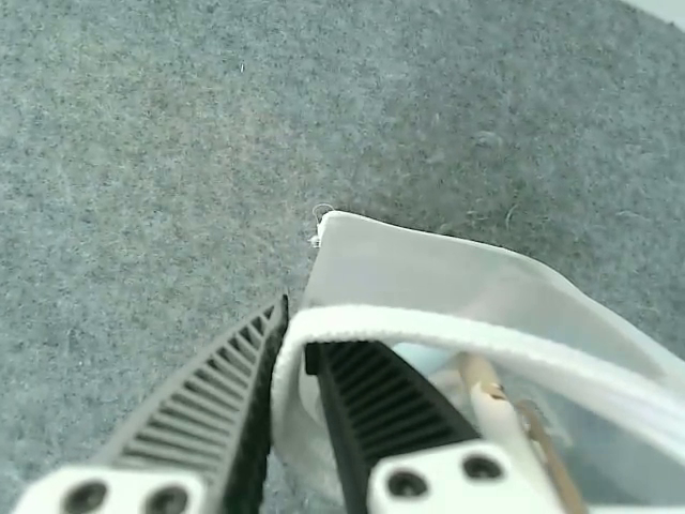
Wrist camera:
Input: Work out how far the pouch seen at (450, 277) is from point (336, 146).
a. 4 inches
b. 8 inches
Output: a. 4 inches
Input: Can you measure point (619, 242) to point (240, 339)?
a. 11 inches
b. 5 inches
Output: a. 11 inches
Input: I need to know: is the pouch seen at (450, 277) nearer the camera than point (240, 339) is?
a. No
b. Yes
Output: a. No
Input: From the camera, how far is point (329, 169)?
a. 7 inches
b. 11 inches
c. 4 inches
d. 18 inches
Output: b. 11 inches
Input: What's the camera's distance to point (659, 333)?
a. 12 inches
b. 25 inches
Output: a. 12 inches
